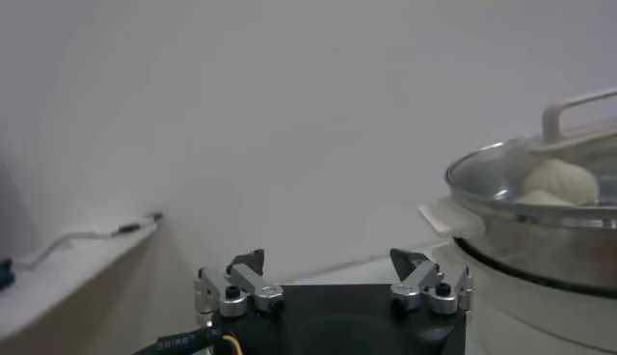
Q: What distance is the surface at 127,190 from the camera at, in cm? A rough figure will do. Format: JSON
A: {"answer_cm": 65}
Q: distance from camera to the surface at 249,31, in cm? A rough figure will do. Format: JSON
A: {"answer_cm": 59}
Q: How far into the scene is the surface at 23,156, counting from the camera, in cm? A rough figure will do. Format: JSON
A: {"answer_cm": 63}
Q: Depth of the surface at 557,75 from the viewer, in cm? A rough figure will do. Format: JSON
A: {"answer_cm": 61}
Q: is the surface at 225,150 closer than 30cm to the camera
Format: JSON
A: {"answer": false}
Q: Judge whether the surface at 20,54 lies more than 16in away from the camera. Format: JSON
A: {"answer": true}
